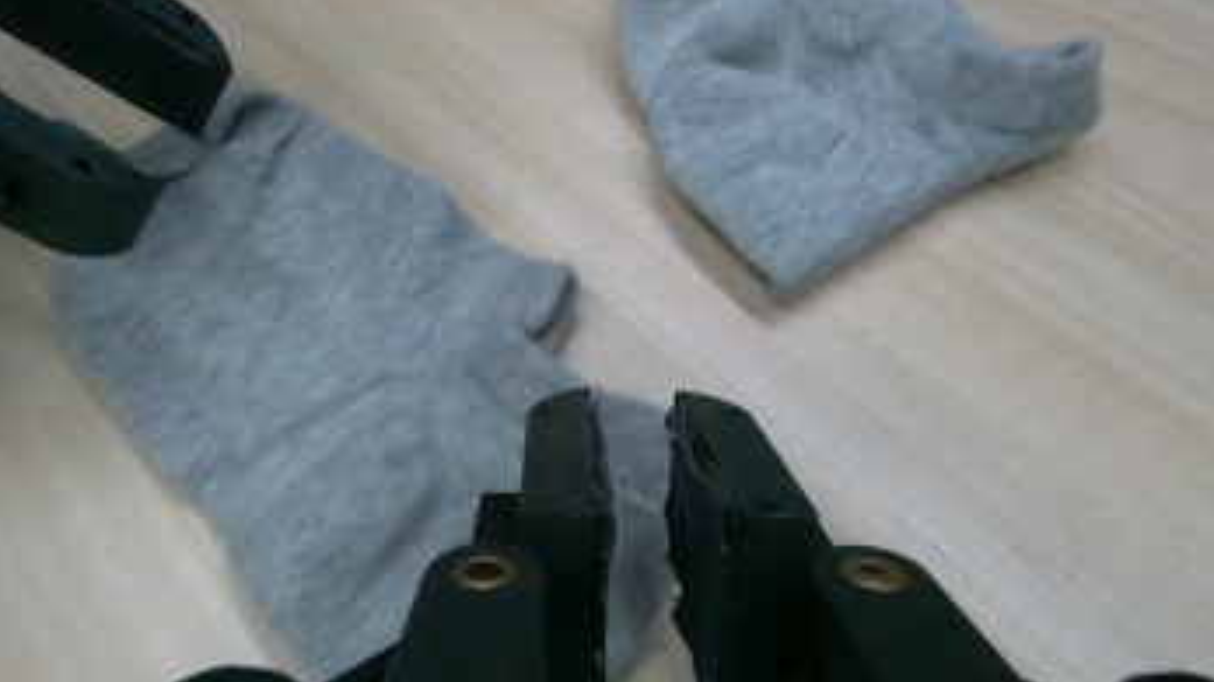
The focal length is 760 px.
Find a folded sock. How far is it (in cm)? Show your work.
Pixel: (848, 106)
Edge pixels: (648, 145), (1065, 145)
Size in pixels = 1065 - 648 = 417 px
Real size ≈ 8.3 cm
Depth = focal length × real size / size in pixels = 760 × 8.3 / 417 = 15.1 cm
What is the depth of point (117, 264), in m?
0.167
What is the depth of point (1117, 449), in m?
0.134
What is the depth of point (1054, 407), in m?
0.138
